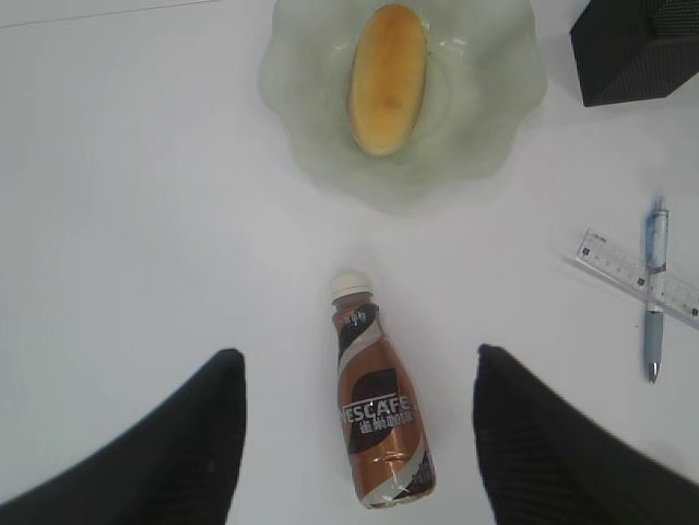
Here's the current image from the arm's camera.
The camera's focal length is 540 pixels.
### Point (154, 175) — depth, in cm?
Approximately 46.1 cm

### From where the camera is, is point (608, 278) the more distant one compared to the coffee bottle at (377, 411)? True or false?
True

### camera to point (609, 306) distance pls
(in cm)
Approximately 43.7 cm

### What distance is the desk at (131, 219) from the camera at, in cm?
Approximately 45.6 cm

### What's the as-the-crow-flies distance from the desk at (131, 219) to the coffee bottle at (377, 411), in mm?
Approximately 259 mm

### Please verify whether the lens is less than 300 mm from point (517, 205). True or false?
False

